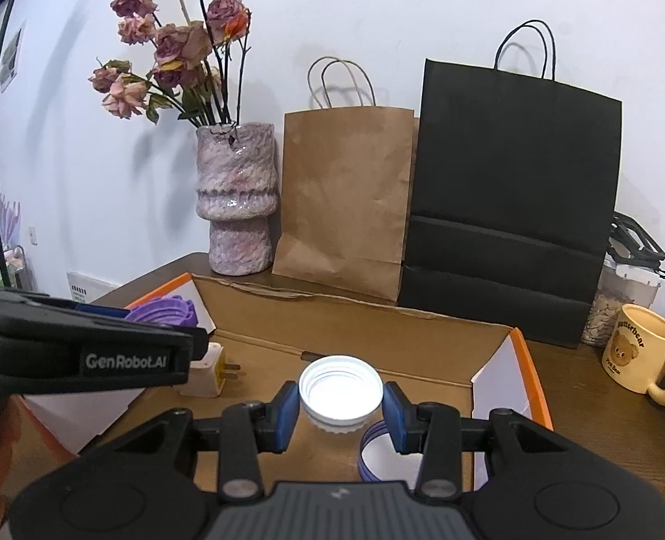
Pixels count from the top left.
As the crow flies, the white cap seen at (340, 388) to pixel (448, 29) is 0.517 m.
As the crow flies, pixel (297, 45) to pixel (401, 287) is 0.442 m.
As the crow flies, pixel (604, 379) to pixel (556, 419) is 0.125 m.
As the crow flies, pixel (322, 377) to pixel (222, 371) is 0.159 m.
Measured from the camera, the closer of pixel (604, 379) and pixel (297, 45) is pixel (604, 379).
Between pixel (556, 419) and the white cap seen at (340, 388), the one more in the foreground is the white cap seen at (340, 388).
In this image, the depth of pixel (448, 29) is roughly 0.392 m.
